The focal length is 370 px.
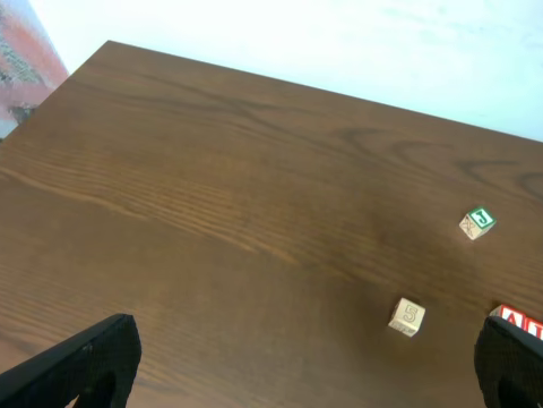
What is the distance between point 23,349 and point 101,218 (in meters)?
0.179

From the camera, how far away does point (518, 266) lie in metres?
0.470

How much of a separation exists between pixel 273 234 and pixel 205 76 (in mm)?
363

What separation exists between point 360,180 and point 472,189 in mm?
175

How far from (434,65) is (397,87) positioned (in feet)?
0.249

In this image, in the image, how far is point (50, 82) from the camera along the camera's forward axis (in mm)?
958

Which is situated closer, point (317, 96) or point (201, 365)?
point (201, 365)

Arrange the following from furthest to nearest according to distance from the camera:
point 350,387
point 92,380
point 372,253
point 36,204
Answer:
point 36,204 > point 372,253 > point 350,387 > point 92,380

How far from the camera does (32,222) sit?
0.534 meters

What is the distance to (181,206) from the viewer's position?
1.779 ft

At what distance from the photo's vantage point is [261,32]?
66.5cm

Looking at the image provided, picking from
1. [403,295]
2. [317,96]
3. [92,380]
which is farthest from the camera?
[317,96]

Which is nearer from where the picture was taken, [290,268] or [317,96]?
[290,268]

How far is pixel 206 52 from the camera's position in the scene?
0.737 metres

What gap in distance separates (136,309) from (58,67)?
77.1cm

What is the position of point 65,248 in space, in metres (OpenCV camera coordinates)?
(-0.271, 0.059, 0.509)

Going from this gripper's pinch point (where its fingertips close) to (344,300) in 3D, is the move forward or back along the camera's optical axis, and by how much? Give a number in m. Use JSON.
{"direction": "forward", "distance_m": 0.360}

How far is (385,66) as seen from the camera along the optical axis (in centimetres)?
63.2

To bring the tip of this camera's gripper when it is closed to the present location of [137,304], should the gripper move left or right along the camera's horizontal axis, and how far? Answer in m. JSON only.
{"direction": "left", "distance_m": 0.170}

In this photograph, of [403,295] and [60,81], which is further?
[60,81]

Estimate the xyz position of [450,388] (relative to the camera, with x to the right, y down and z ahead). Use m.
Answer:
(0.202, 0.207, 0.394)

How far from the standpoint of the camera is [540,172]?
559 mm

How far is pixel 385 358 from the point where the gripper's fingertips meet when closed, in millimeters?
374

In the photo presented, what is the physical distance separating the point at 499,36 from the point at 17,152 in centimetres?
76.8

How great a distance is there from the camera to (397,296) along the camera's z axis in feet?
1.494

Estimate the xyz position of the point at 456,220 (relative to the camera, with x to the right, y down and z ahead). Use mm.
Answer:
(271, 24, 515)

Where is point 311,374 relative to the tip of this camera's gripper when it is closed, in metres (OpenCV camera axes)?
(0.038, 0.158, 0.315)
